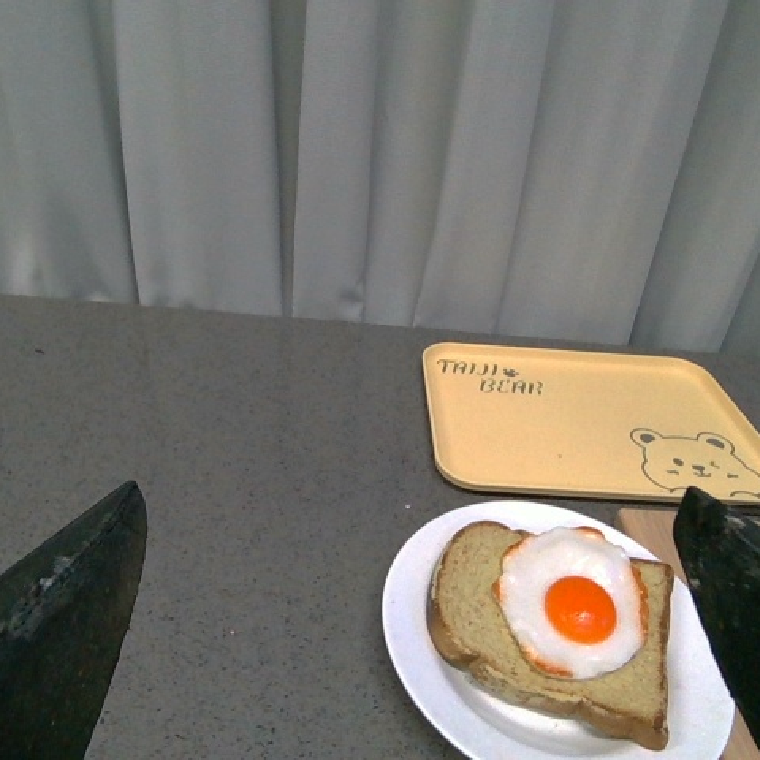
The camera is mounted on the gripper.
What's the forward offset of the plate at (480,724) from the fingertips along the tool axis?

11.9 cm

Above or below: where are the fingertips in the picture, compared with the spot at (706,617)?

above

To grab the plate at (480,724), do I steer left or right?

right

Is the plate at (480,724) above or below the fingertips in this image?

below

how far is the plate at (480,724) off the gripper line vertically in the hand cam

down 25.2 cm

